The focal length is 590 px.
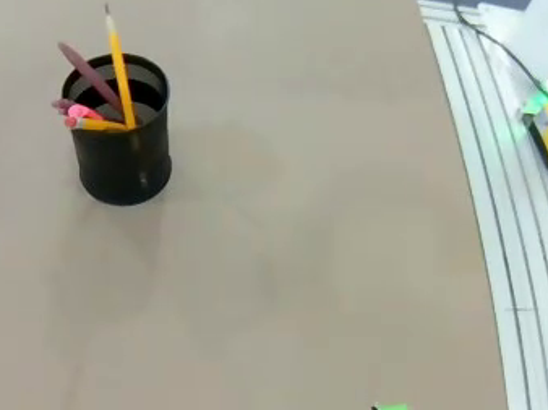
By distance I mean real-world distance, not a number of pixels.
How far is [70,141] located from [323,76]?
263 mm

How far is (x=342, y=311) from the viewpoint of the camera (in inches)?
18.36

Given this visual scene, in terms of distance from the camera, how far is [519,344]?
620mm

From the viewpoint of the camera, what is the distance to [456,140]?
1.919 feet

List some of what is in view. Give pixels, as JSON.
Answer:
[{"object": "black mesh pen holder", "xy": [122, 140]}]

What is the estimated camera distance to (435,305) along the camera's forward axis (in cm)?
48.1

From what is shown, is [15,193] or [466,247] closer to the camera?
[15,193]

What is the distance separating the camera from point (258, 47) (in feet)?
2.017

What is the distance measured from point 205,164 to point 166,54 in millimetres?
148

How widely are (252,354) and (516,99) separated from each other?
611 millimetres

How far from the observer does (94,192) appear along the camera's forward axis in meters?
0.484

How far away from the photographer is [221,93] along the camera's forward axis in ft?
1.879

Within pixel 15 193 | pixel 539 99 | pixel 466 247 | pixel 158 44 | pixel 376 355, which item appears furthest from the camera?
pixel 539 99

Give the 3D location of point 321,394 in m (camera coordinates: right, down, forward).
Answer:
(0.038, 0.142, 0.427)

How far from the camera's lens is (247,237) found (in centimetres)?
49.0

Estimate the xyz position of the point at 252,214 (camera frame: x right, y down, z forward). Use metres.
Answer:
(-0.018, 0.008, 0.504)

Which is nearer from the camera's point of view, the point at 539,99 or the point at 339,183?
the point at 339,183

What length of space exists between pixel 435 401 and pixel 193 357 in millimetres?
194
